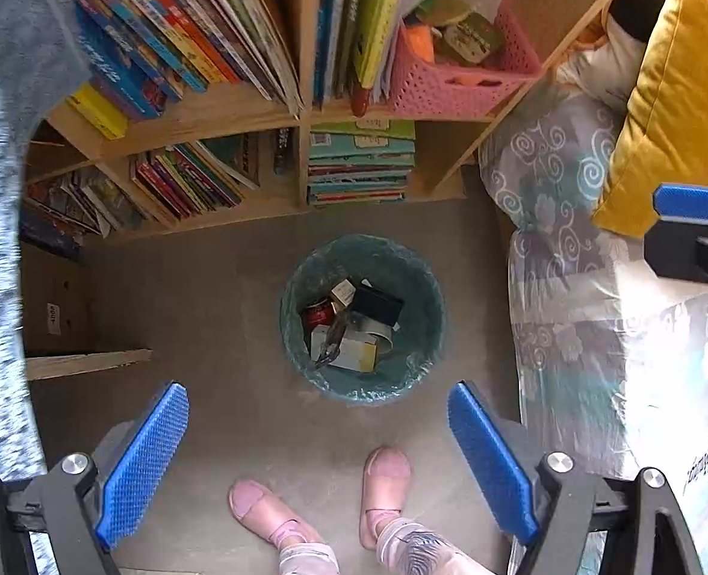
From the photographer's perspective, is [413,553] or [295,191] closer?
[413,553]

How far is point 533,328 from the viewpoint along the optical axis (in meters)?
0.607

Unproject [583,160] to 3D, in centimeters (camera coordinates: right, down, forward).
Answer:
(32.3, -17.6, 42.5)

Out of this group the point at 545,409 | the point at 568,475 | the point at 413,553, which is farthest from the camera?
the point at 545,409

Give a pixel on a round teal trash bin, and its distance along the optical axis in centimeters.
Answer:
[416, 359], 53.2 centimeters

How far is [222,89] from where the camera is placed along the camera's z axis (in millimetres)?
403

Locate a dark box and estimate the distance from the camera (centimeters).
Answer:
(377, 305), 66.8 centimeters

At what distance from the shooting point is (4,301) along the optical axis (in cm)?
15.4

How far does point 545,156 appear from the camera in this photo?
1.642 ft

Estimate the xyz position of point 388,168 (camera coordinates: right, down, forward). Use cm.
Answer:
(6.4, -21.3, 64.7)

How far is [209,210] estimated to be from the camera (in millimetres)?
719

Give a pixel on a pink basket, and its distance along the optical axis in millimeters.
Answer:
(461, 79), 355 millimeters

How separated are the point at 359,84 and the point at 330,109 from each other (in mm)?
58

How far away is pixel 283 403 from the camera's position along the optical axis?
2.314ft

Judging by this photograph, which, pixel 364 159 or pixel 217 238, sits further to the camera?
pixel 217 238

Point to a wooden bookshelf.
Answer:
(287, 121)

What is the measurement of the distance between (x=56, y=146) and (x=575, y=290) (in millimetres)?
757

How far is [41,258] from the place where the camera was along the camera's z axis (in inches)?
18.79

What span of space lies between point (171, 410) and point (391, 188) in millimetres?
687

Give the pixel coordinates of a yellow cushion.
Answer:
(696, 97)

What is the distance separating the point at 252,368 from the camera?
704 millimetres

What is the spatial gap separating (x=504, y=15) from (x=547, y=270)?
392 mm
